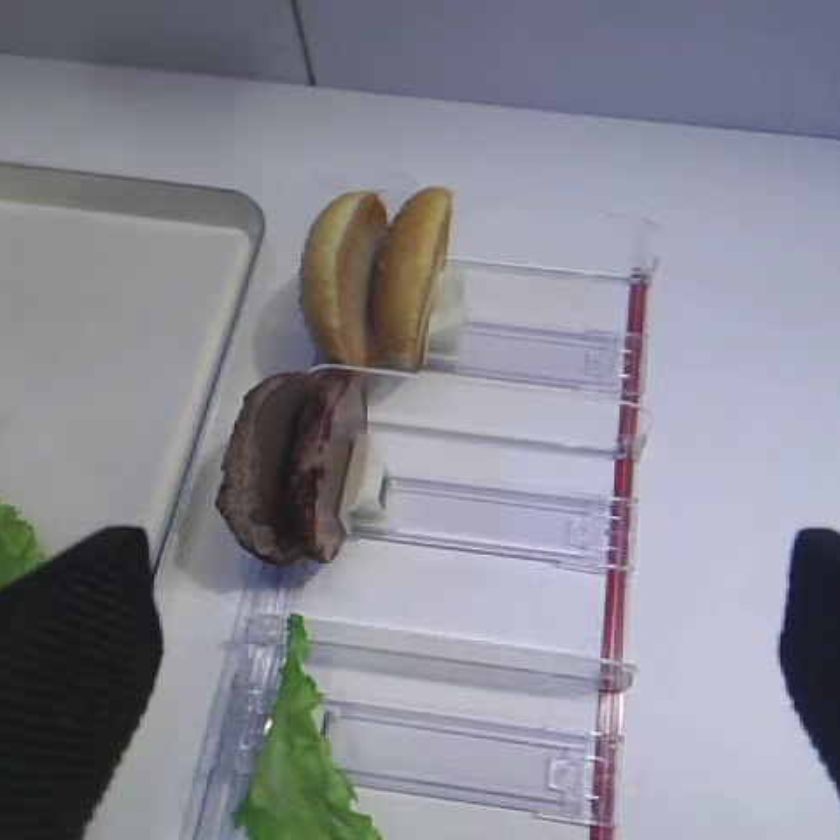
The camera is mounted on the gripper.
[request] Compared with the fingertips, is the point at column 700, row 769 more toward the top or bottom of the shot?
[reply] bottom
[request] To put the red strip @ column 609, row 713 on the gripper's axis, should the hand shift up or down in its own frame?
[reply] down
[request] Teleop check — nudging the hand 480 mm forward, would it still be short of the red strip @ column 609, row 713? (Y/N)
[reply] N
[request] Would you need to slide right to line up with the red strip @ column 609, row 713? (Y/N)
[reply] Y
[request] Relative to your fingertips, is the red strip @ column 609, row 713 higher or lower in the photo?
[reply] lower
